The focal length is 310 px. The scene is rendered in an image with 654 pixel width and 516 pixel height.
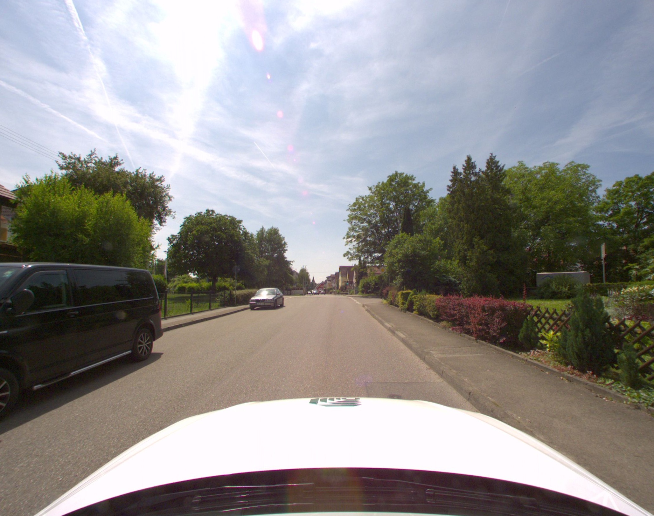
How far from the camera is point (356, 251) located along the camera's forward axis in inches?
1698

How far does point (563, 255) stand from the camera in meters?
26.2

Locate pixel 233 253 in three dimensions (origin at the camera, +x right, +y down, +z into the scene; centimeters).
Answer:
(-1022, -44, 3393)

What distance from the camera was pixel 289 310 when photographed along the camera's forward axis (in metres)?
19.1

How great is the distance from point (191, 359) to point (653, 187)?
44625 mm

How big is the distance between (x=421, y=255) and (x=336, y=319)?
6.54 meters

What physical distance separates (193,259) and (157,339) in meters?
28.9

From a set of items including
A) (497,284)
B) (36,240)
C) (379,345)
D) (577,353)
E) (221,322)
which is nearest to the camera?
(577,353)

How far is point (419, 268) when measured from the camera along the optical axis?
1687 centimetres

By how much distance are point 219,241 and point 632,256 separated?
42.2m

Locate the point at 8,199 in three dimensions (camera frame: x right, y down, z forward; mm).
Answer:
(-15438, -2771, 15413)

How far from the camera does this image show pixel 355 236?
148ft

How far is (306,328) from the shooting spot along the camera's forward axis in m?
10.5

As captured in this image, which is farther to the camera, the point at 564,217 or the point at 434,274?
the point at 564,217

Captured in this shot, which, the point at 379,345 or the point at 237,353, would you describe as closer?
the point at 237,353

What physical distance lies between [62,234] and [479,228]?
24981 mm

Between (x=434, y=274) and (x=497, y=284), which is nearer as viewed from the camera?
(x=434, y=274)

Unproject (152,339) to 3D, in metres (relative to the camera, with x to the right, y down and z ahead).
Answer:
(-3.81, 1.78, 6.69)

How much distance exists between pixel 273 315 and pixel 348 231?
30.5 meters

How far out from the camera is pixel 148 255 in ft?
63.2

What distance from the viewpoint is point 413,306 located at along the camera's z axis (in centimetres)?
1267

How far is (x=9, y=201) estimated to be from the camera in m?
15.4

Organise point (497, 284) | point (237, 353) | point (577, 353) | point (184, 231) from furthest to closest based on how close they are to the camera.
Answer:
point (184, 231) > point (497, 284) > point (237, 353) > point (577, 353)
